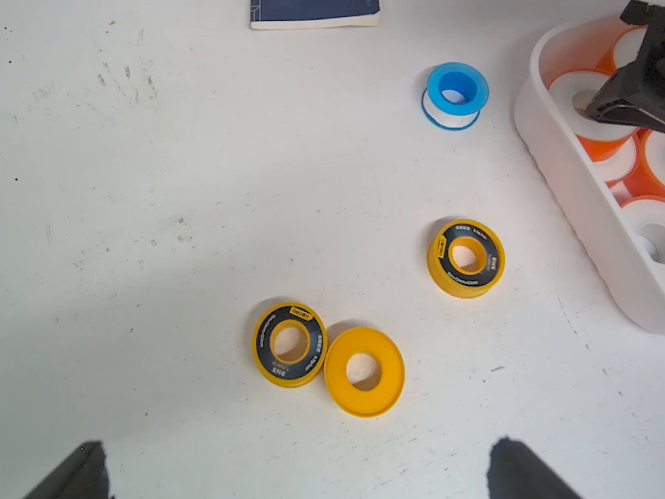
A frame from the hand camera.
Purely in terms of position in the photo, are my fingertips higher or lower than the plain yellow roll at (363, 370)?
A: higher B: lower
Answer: B
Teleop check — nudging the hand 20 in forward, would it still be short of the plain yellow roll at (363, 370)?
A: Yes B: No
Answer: B
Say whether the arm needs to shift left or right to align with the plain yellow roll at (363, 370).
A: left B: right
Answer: B
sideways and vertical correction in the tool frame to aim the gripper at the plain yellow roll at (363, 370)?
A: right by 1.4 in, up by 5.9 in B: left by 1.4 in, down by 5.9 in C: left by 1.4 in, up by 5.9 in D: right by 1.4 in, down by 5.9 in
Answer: D
